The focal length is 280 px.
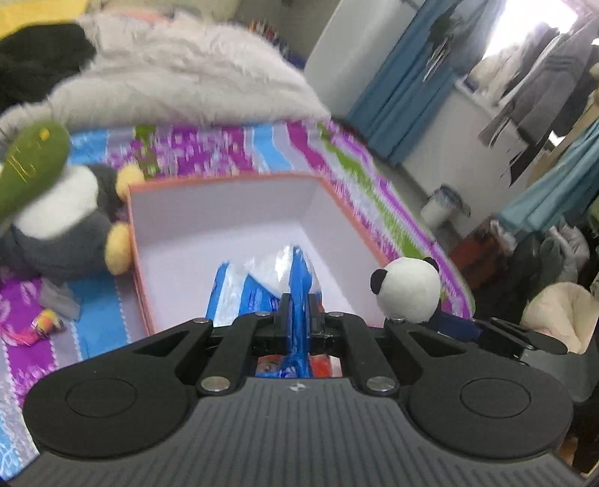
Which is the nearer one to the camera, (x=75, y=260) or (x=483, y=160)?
(x=75, y=260)

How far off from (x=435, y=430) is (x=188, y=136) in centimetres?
58.9

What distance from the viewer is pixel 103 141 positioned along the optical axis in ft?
1.314

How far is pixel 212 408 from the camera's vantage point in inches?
1.96

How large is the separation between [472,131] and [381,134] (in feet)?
2.445

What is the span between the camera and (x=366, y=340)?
8.1cm

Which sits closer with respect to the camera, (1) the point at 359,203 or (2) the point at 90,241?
(2) the point at 90,241

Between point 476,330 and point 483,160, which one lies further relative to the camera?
point 483,160

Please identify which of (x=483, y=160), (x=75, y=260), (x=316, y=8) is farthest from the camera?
(x=483, y=160)

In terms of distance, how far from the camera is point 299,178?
0.423 m

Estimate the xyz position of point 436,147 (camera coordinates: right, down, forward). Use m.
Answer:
(1.090, -0.698, 1.962)

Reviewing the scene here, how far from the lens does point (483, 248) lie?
1378 mm

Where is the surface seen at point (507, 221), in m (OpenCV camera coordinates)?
(0.850, -0.060, 0.914)

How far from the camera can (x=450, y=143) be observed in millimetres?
1863

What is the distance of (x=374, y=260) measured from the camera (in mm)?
381

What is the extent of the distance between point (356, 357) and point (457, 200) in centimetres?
213.3

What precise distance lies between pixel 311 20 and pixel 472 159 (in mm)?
1521

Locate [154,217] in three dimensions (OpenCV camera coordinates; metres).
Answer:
(-0.183, -0.024, 0.322)

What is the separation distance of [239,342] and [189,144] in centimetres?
51.7

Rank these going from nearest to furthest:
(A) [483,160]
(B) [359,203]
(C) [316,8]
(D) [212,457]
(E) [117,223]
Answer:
(D) [212,457] < (E) [117,223] < (B) [359,203] < (C) [316,8] < (A) [483,160]

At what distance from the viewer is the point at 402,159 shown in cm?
218.4

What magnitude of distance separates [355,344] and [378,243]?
0.516 meters

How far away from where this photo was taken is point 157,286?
1.097 ft
